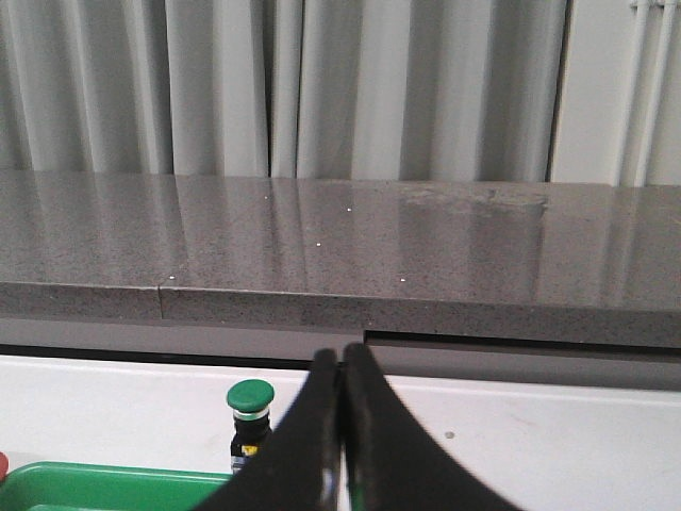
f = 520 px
The point at (x=583, y=419) and the point at (x=40, y=71): distance (cm)? No need to be exact. Reply in plain English.

About 111cm, straight-line.

How far off is the point at (x=40, y=71) from whoever took this picture (cm)? No need to be exact. Reply in plain English.

Roughly 105cm from the viewpoint.

camera to the point at (x=324, y=287) distance pls
Give it in cm. No need to be exact. Reply in plain English.

Estimated at 57cm.

i need the depth for the point at (x=57, y=268)
Give it in cm. No need to be exact. Reply in plain English.

About 63cm.

Quick sanity check: the point at (x=671, y=91) more than 230cm out from the camera?

No.

Give me the range from the camera to the point at (x=583, y=419). Give it in cm. No need to be exact. Reply in plain English.

It's roughly 51cm from the lens.

hey which is further back, the point at (x=477, y=284) or the point at (x=72, y=87)
Reply in plain English.

It would be the point at (x=72, y=87).

